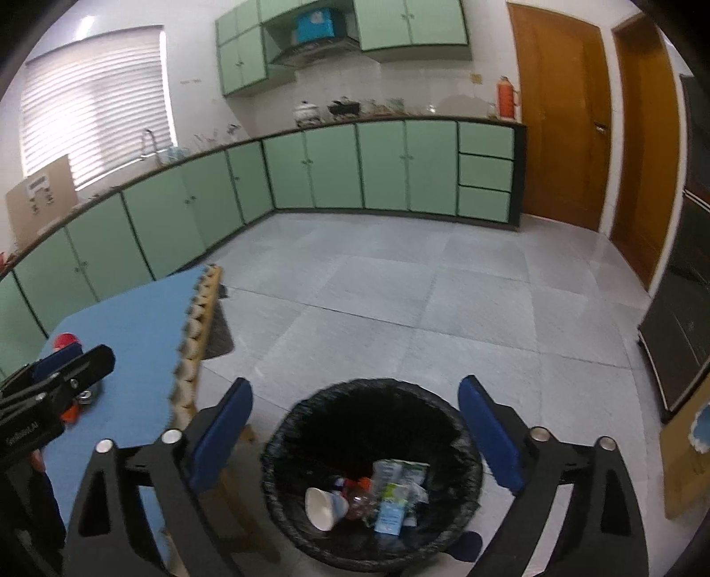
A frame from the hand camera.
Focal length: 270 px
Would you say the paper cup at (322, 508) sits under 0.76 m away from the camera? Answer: Yes
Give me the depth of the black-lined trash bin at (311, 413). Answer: 0.440 m
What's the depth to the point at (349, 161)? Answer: 1.864 m
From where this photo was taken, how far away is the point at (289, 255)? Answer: 1.628 m
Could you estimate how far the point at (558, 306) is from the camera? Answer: 1.001 m
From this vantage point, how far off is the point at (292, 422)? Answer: 0.420 m
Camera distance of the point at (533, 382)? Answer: 0.729 m
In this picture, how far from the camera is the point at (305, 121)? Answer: 1.991 m
